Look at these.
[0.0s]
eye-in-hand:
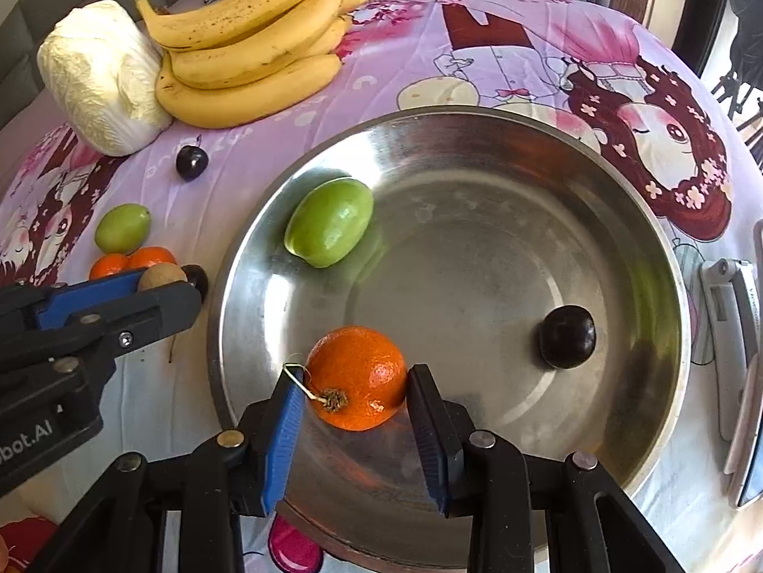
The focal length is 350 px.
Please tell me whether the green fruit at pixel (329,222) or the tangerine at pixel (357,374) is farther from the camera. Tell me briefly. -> Farther: the green fruit
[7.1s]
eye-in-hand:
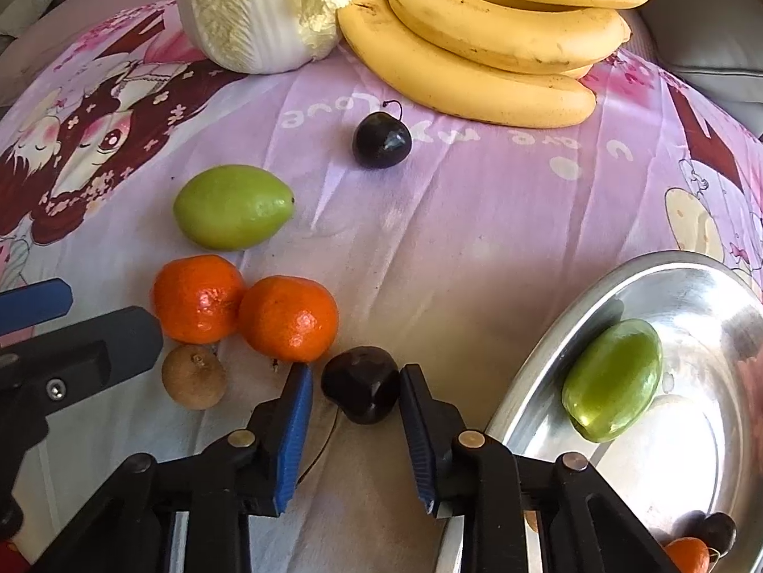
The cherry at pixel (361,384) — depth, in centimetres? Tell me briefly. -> Approximately 11.4cm.
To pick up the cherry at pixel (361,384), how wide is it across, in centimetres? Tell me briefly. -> Roughly 2.8cm.
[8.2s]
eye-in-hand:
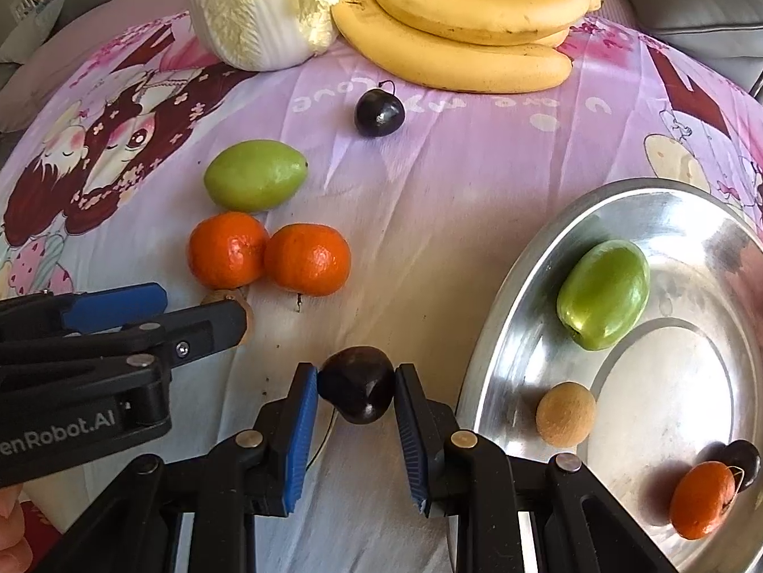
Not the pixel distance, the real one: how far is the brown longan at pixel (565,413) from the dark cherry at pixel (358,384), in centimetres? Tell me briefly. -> Approximately 7.9cm.
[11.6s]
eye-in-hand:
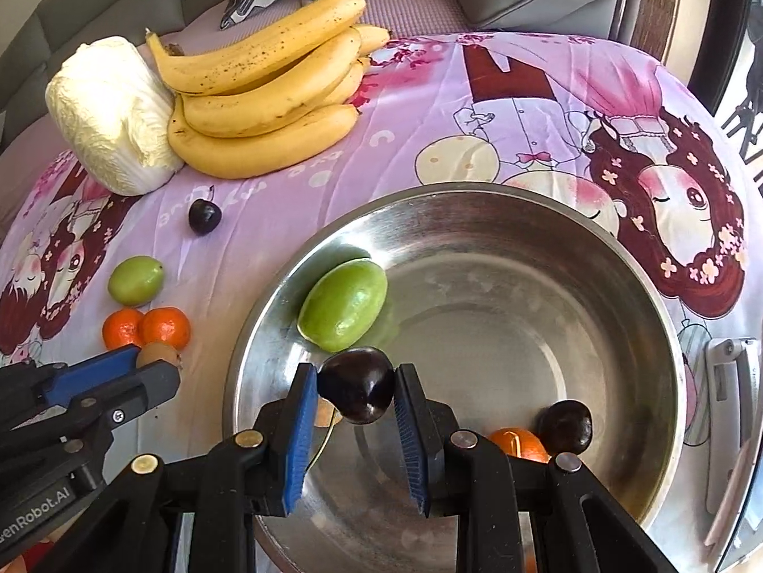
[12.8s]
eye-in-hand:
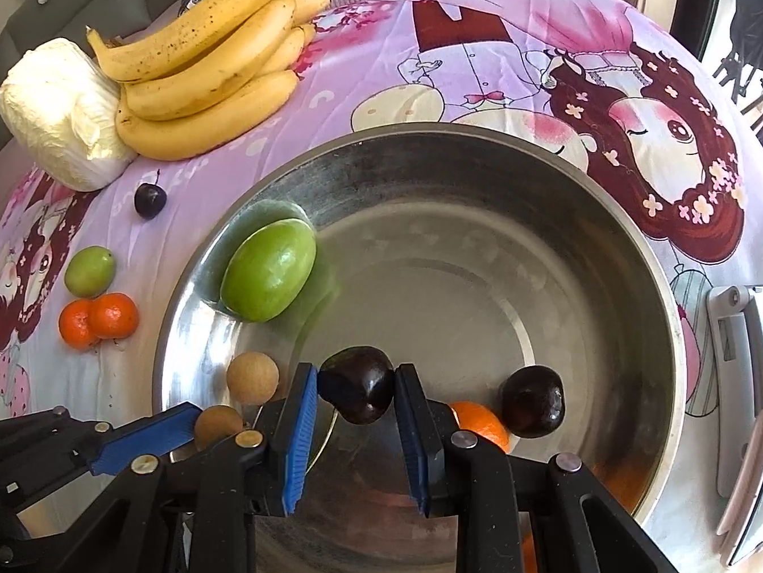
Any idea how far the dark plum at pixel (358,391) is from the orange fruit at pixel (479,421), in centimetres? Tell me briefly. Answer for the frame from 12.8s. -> 4.4cm
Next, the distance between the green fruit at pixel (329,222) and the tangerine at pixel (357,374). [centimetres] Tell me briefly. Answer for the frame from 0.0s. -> Around 8.8cm.
